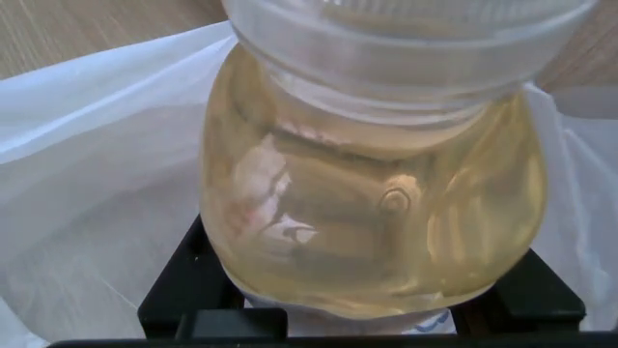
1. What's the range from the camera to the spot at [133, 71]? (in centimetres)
around 29 centimetres
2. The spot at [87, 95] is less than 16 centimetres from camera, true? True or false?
false
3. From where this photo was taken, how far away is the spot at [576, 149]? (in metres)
around 0.26 metres
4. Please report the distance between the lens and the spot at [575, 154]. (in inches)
around 10 inches
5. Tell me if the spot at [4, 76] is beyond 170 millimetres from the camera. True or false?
true
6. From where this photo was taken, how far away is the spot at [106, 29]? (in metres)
around 0.31 metres
